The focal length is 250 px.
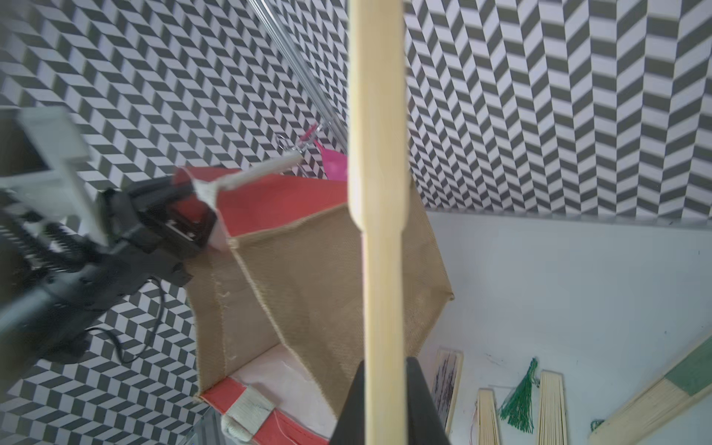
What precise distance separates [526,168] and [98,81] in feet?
2.658

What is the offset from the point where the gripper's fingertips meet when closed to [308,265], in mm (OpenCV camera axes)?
(-45, -23, 99)

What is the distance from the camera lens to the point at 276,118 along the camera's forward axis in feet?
2.293

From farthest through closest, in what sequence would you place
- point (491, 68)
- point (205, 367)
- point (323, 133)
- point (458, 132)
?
point (323, 133) > point (458, 132) > point (491, 68) > point (205, 367)

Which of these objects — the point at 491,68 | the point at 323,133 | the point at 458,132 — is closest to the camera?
the point at 491,68

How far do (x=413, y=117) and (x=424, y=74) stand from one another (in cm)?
8.6

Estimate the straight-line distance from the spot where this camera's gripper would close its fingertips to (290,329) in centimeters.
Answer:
10.0

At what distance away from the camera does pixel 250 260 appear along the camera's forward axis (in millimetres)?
170

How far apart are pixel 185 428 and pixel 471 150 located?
0.920m

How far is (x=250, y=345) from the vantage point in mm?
315

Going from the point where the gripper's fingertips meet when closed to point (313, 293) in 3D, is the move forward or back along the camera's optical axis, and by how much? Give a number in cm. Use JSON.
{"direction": "forward", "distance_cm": 9.8}

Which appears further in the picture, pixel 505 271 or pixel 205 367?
pixel 505 271

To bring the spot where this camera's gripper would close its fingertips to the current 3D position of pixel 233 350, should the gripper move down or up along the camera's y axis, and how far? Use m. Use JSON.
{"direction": "down", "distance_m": 0.089}

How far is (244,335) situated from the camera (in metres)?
0.307

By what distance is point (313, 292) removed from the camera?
192 mm

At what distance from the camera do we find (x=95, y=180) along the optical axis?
0.487 metres

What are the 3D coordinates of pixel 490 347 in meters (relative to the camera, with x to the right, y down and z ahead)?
(0.195, 0.169, 0.375)

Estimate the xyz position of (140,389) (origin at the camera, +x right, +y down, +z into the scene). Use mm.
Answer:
(-505, 348, 569)

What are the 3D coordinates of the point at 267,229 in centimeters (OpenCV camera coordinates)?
(-6.7, 0.2, 17.9)

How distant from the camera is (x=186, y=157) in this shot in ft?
1.903

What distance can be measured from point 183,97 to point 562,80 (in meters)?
0.712

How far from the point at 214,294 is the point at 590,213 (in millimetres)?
584

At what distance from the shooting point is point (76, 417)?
0.508 m

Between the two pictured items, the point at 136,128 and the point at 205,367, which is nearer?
the point at 205,367

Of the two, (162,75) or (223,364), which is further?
(162,75)

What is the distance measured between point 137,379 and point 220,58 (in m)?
0.719

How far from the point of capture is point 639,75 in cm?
28.4
